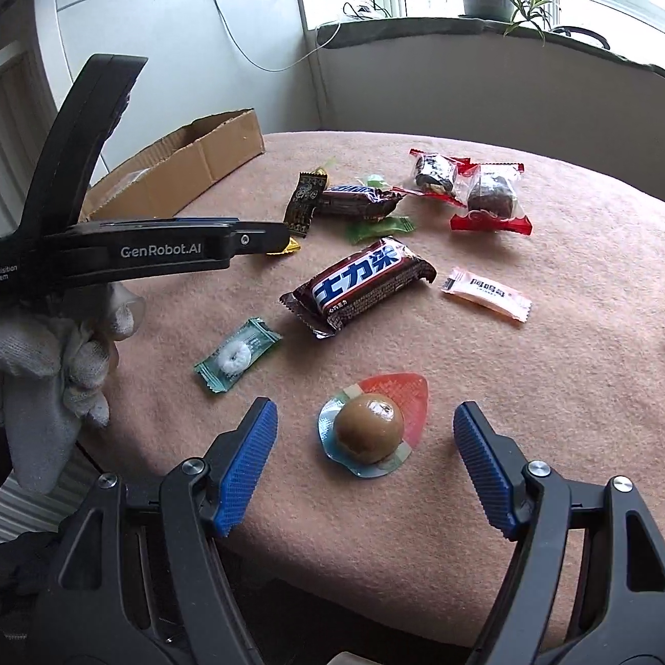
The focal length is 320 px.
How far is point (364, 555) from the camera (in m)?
0.094
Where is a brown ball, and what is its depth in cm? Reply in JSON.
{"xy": [367, 425], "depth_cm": 11.2}
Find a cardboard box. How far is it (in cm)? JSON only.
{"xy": [174, 169], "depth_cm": 25.6}
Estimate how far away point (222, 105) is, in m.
0.476
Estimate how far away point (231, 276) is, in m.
0.200
